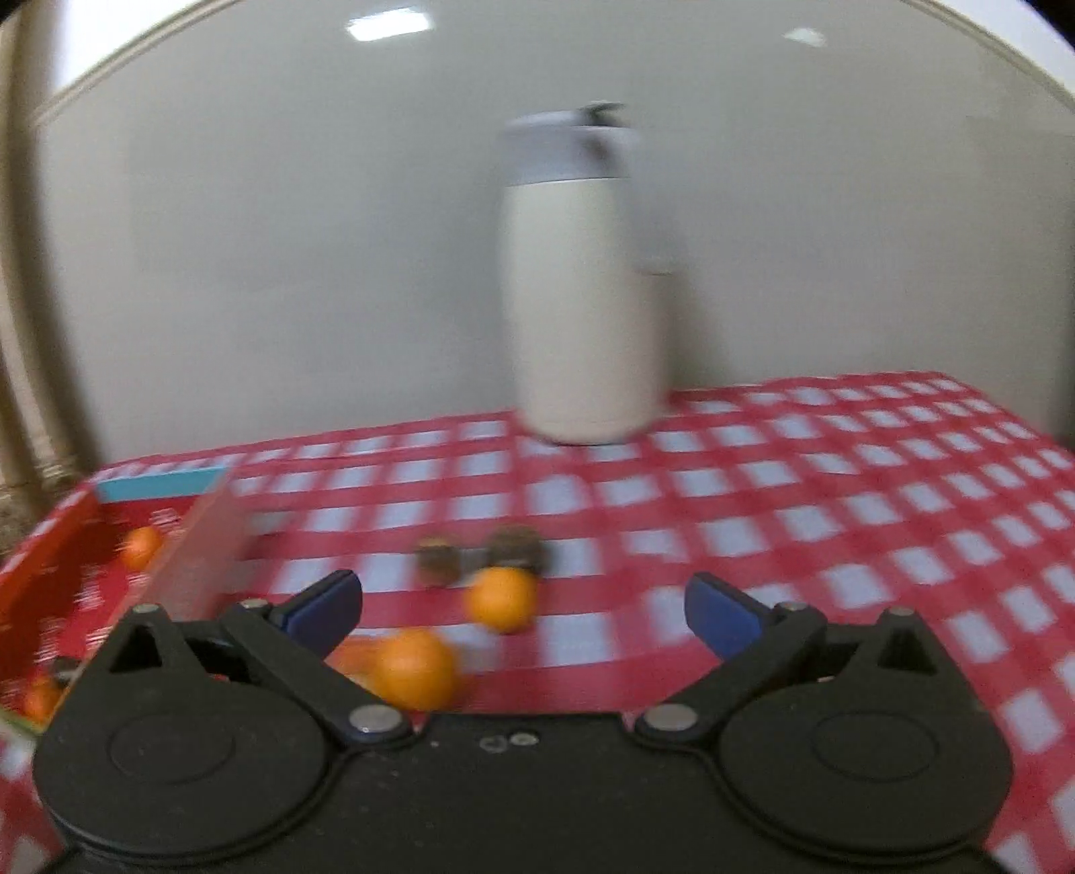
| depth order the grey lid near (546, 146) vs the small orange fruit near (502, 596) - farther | the grey lid |
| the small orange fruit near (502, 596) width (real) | 3.5 cm |
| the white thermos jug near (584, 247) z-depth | 33.1 cm |
